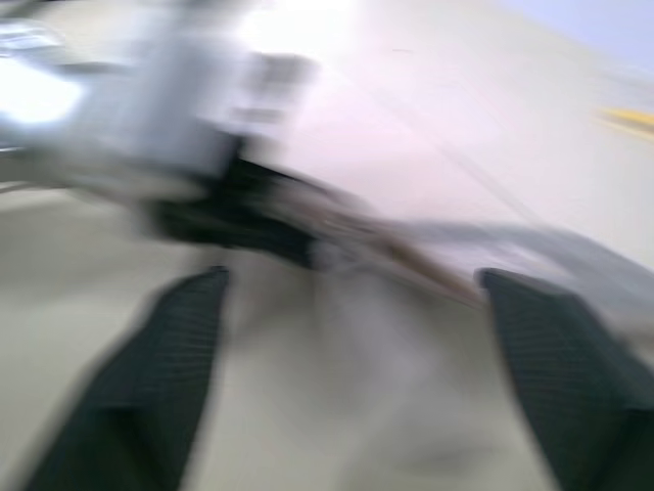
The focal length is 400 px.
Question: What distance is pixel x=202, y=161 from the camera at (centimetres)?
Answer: 11.2

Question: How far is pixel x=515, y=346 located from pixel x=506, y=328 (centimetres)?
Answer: 0.6

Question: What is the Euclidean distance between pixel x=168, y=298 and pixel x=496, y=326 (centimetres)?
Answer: 7.2

